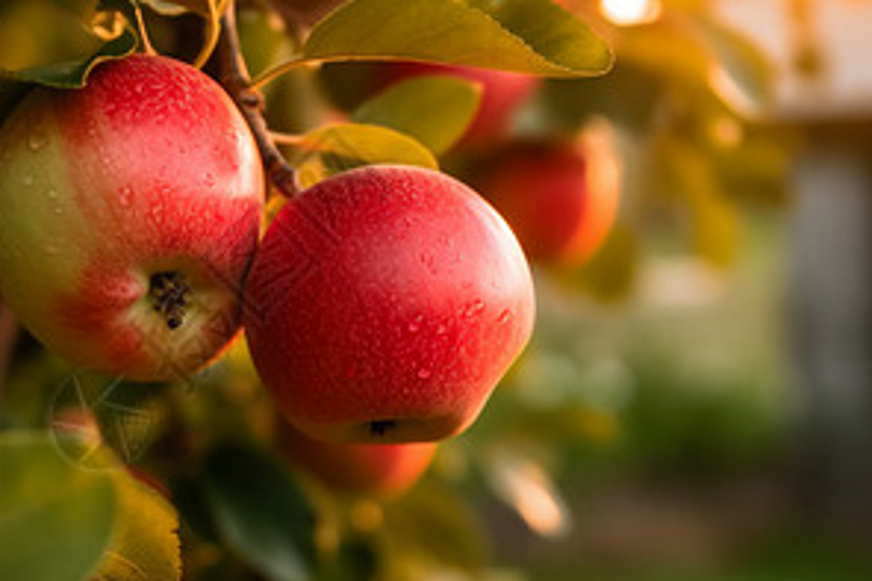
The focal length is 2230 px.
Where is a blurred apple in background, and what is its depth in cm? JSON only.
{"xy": [357, 461], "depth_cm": 79.6}
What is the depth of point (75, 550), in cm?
44.3
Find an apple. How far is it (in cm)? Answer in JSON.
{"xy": [125, 216], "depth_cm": 52.1}
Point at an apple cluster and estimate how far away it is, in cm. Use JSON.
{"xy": [207, 263], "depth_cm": 53.6}
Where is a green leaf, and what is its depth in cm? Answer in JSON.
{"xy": [455, 30], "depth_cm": 54.1}
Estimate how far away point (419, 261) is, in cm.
52.8
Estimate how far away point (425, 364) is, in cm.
53.0
